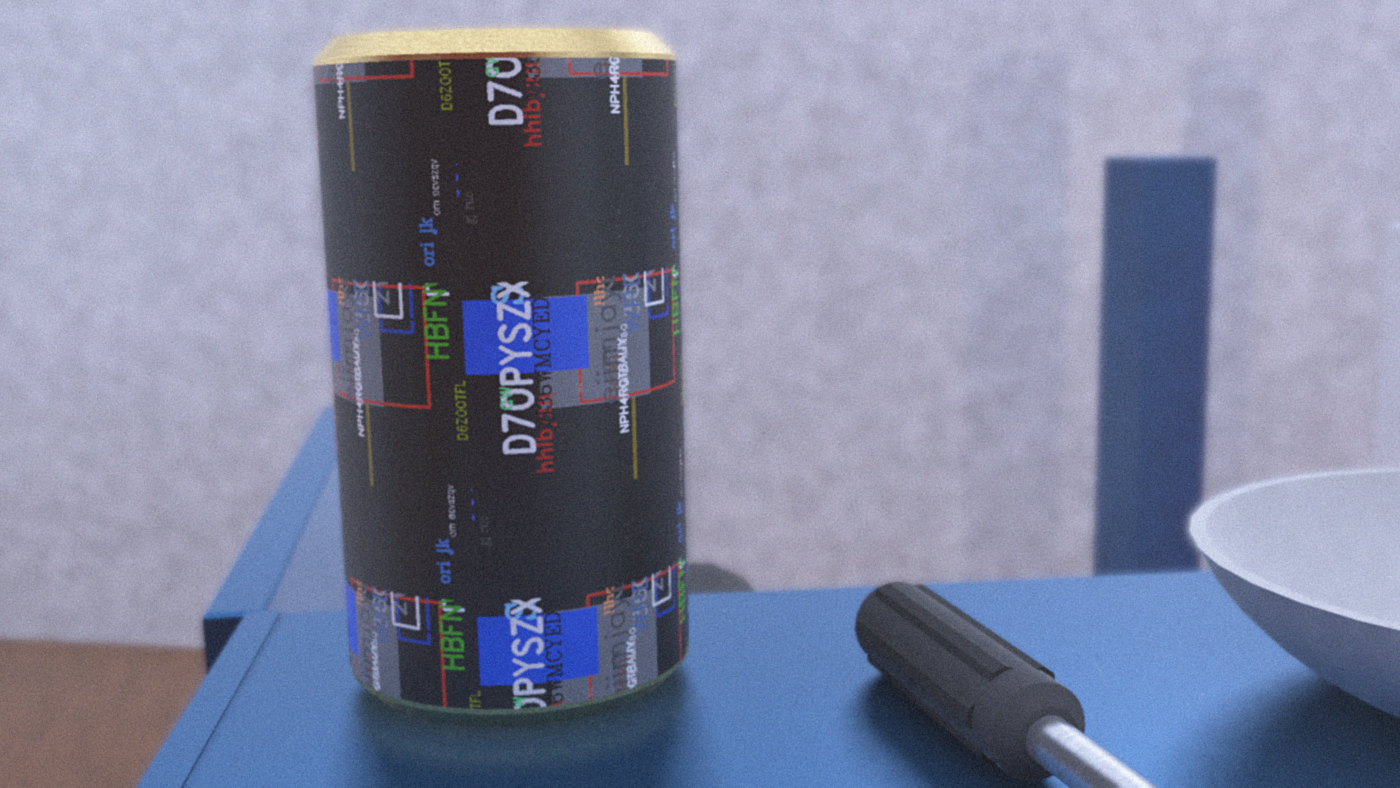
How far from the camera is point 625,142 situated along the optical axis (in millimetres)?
264

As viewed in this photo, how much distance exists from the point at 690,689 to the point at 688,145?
357.2 cm

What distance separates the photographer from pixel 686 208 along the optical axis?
12.568 ft

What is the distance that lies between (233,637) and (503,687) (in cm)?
8.4

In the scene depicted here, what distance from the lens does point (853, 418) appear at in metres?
3.849

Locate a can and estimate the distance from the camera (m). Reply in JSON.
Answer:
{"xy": [506, 366], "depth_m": 0.260}

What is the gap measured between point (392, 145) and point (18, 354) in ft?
14.405

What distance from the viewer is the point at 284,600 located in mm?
373

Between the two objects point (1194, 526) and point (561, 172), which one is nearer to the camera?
point (561, 172)

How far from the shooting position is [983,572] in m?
3.860

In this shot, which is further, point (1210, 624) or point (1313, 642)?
point (1210, 624)

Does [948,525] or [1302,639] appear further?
[948,525]

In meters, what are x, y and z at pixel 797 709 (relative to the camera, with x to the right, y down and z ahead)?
(0.018, 0.058, 0.282)

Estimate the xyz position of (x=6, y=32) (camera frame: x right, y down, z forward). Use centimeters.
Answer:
(-183.7, -95.8, 408.0)

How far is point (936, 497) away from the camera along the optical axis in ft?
12.622

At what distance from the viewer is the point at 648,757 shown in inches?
10.31

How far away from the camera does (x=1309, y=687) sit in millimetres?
287

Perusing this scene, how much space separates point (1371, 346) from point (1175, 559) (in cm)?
125.0
